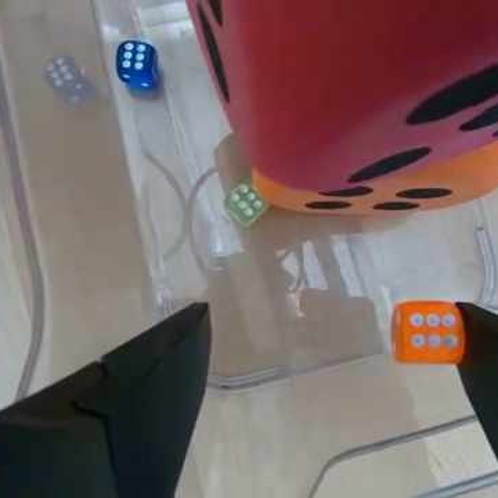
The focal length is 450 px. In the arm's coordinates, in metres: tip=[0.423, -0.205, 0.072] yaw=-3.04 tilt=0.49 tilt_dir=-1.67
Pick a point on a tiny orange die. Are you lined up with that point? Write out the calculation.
Tiny orange die: pixel (426, 320)
Where the gripper would land: (300, 313)
Offset right in the image ≈ 0.016 m
Offset up in the image ≈ 0.001 m
Image right, in the arm's axes = (cos(yaw), sin(yaw)) = (cos(-3.04), sin(-3.04)) = (-0.995, -0.101)
Image up, in the arm's axes = (-sin(yaw), cos(yaw)) = (0.101, -0.995)
Move = offset right · image right + offset up · image up = 0.016 · (-0.995, -0.101) + 0.001 · (0.101, -0.995) = (-0.016, -0.003) m
Target = tip + move = (0.423, -0.205) + (-0.016, -0.003) = (0.407, -0.208) m
Distance to move = √((-0.016)² + (-0.003)²) = 0.016 m
Lined up (within 0.02 m)? 0.016 < 0.02, so yes
